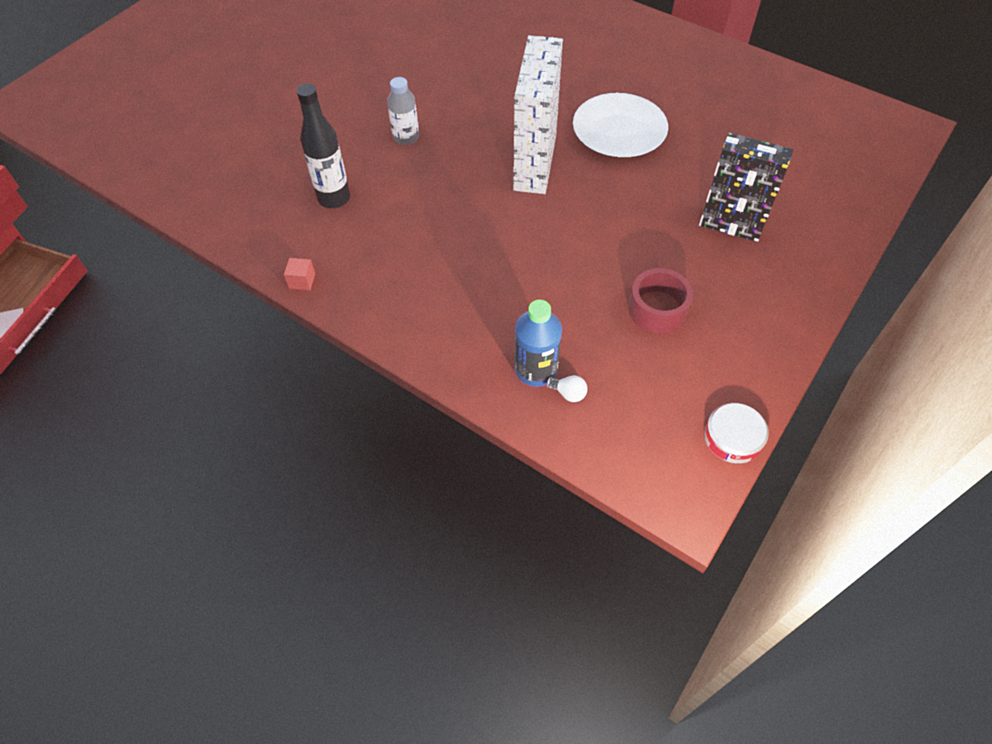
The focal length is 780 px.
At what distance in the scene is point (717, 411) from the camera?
3.692 feet

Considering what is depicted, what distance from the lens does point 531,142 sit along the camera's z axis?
1314 mm

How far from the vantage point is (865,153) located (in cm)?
145.7

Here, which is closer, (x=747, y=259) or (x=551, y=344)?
(x=551, y=344)

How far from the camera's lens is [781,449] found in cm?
202.7

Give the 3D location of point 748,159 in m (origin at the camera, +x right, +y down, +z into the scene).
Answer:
(0.395, -0.332, 1.214)

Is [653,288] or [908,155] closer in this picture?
[653,288]

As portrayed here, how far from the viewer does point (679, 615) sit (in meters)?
1.80

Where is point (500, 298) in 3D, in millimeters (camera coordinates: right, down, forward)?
(8, -122, 1284)

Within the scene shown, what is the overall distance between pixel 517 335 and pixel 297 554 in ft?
3.46

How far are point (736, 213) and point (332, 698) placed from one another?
131.4 centimetres

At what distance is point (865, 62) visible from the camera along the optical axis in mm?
2868

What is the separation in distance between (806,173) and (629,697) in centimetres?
115.1

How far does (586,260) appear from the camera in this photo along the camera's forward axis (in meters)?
1.32

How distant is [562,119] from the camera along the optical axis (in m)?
1.52

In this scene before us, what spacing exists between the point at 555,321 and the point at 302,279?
1.451 feet

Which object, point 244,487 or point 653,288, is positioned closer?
point 653,288
